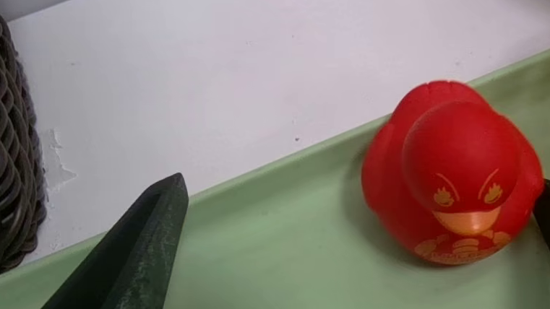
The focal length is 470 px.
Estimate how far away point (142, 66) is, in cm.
19.8
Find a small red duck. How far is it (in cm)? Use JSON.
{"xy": [453, 183], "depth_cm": 10.2}
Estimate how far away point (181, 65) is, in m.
0.195
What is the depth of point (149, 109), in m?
0.183
